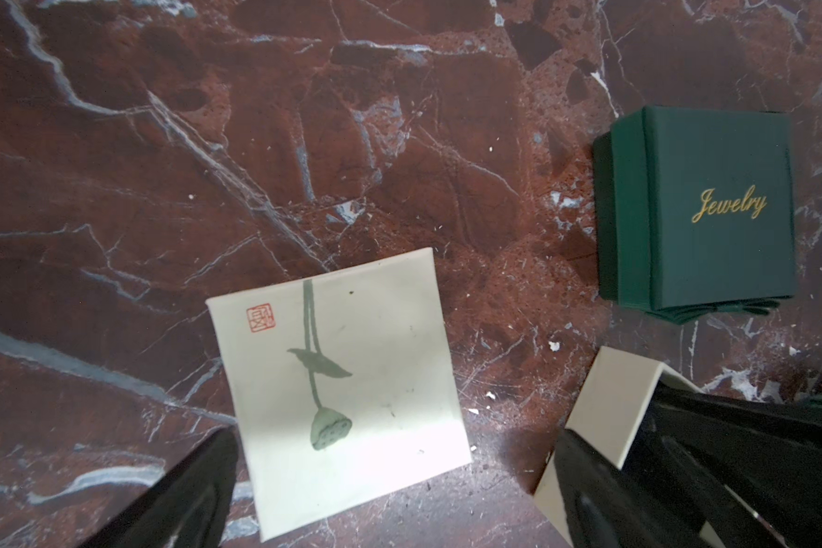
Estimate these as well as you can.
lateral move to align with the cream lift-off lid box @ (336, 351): 2.4 centimeters left
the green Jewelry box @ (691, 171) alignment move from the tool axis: 13.0 centimeters right / 6.2 centimeters up
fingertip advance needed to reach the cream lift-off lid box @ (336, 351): 3.4 centimeters
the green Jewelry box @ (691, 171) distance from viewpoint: 14.0 centimeters
